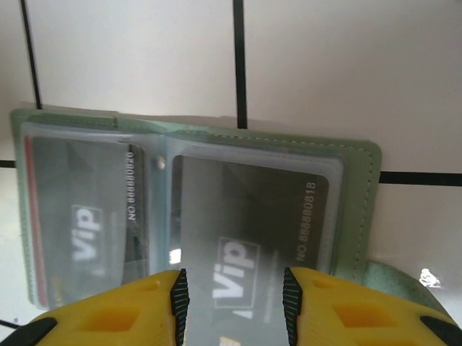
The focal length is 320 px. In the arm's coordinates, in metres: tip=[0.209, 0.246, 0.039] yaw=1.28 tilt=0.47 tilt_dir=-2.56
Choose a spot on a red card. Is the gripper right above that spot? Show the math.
Red card: at (33, 213)
Where the gripper would land: (255, 257)
Error right in the picture ≈ -0.104 m
Error up in the picture ≈ 0.007 m
Picture right, in the arm's axes = (cos(yaw), sin(yaw)) = (cos(1.28), sin(1.28)) = (0.287, 0.958)
Picture up, in the arm's axes = (-sin(yaw), cos(yaw)) = (-0.958, 0.287)
Move = error right × picture right + error up × picture up = -0.104 × (0.287, 0.958) + 0.007 × (-0.958, 0.287) = (-0.037, -0.098) m
Target = tip + move = (0.209, 0.246) + (-0.037, -0.098) = (0.172, 0.148) m
Distance to move = √((-0.037)² + (-0.098)²) = 0.105 m
Lined up (within 0.02 m)? 0.105 ≥ 0.02, so no
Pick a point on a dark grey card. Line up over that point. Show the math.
Dark grey card: at (252, 205)
Where the gripper would land: (255, 257)
Error right in the picture ≈ 0.000 m
Error up in the picture ≈ 0.019 m
Picture right, in the arm's axes = (cos(yaw), sin(yaw)) = (cos(1.28), sin(1.28)) = (0.287, 0.958)
Picture up, in the arm's axes = (-sin(yaw), cos(yaw)) = (-0.958, 0.287)
Move = error right × picture right + error up × picture up = 0.000 × (0.287, 0.958) + 0.019 × (-0.958, 0.287) = (-0.018, 0.005) m
Target = tip + move = (0.209, 0.246) + (-0.018, 0.005) = (0.191, 0.251) m
Distance to move = √((-0.018)² + 0.005²) = 0.019 m
Lined up already (within 0.02 m)? 0.019 < 0.02, so yes
